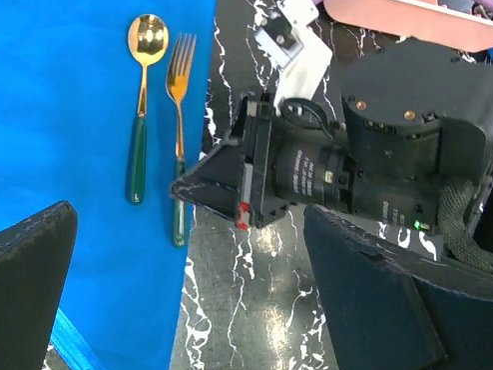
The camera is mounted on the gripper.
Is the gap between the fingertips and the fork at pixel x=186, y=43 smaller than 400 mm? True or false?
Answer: True
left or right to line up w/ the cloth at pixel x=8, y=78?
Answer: Left
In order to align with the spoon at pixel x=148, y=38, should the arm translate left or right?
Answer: Left
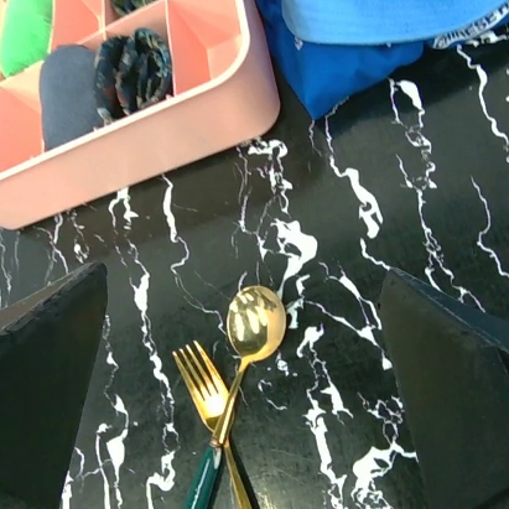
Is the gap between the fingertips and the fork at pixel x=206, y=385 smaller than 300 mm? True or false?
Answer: True
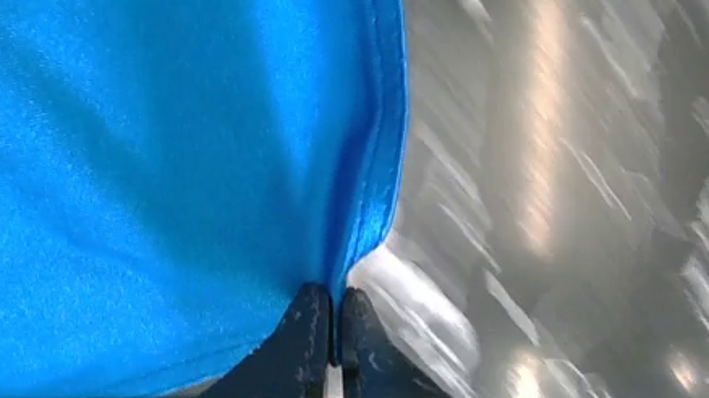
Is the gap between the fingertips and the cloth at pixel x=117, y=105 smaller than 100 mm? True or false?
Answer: True
